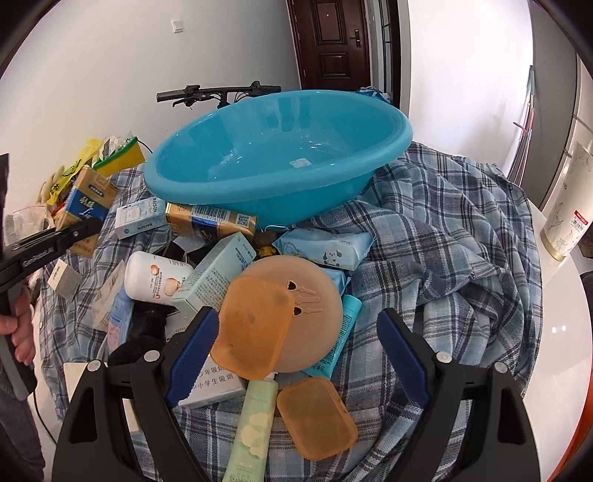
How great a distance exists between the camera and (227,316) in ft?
0.428

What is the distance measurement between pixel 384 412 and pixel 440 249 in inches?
5.52

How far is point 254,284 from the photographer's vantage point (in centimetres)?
13.5

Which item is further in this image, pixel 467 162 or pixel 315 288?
pixel 467 162

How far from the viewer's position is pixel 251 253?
0.197 meters

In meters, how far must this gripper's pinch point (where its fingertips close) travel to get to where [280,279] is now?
0.031

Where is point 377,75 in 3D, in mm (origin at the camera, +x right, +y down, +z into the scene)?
(1131, -2371, 2316)

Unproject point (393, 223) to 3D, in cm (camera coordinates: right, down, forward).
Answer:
(8.6, -2.2, 18.8)

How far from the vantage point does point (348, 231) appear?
203 mm

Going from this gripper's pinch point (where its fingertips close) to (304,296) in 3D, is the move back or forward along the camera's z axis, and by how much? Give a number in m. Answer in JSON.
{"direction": "forward", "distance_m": 0.020}

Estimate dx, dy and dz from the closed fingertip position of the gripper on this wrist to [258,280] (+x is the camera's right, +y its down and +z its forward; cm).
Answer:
(-2.3, -1.7, 0.7)

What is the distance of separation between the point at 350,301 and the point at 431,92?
4.906ft

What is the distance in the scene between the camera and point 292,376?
5.85 inches

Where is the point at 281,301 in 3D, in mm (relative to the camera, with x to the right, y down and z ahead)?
(-8, 32, 132)

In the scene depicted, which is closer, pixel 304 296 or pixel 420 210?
pixel 304 296

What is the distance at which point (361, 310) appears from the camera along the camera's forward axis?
0.579ft

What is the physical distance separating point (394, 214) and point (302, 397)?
16.6 cm

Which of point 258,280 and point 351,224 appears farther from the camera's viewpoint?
point 351,224

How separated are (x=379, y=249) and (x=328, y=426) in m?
0.150

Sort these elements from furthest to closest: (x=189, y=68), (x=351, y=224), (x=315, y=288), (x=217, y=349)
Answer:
(x=189, y=68), (x=351, y=224), (x=315, y=288), (x=217, y=349)

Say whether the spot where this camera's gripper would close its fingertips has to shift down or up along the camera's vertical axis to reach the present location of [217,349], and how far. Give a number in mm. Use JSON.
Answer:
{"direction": "down", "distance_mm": 25}

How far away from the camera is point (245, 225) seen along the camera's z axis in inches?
7.85

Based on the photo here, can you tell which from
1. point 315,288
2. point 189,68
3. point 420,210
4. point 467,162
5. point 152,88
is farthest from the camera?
point 189,68

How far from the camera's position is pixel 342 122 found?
0.330 meters

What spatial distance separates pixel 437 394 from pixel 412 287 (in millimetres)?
119

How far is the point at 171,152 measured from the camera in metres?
0.275

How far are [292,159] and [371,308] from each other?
277 mm
